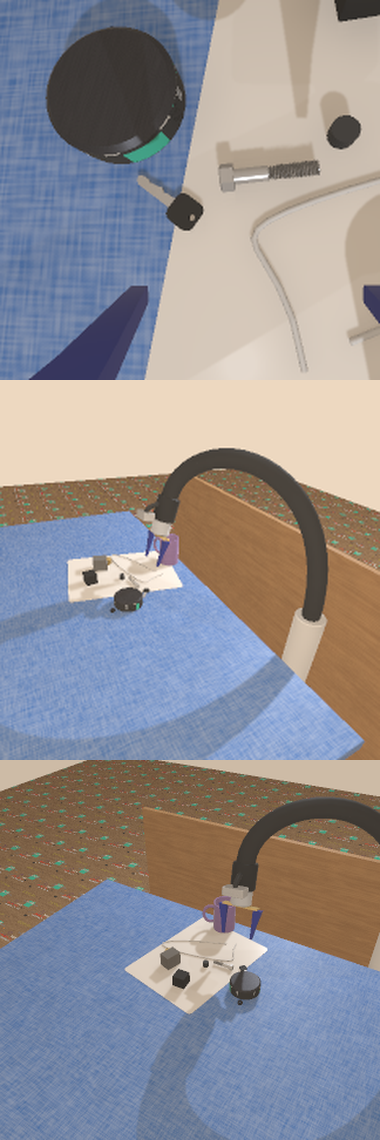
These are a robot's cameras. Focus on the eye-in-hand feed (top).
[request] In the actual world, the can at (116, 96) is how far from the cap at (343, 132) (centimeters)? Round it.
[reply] 14
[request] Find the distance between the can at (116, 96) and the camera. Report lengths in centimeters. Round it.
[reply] 21
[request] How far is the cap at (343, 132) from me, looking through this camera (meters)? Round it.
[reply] 0.20
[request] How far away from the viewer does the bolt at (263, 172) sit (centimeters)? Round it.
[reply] 21
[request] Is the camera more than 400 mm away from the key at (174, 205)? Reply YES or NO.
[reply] NO
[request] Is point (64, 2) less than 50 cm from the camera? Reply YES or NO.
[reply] YES
